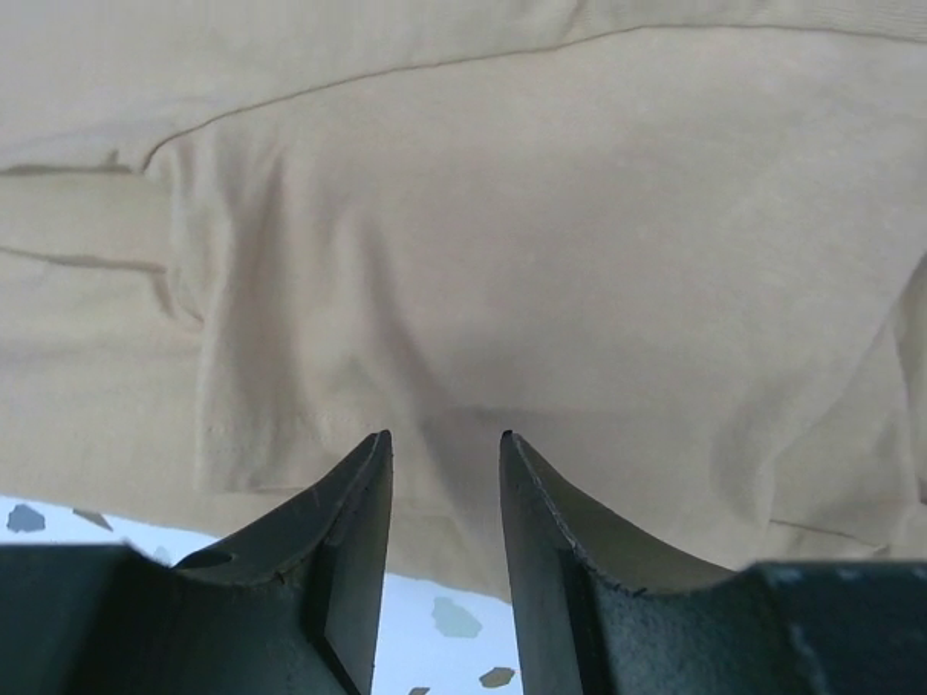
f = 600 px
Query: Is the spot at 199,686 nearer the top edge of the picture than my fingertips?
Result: no
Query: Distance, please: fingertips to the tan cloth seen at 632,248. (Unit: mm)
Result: 75 mm
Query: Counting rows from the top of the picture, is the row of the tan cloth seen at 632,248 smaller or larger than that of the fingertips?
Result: smaller
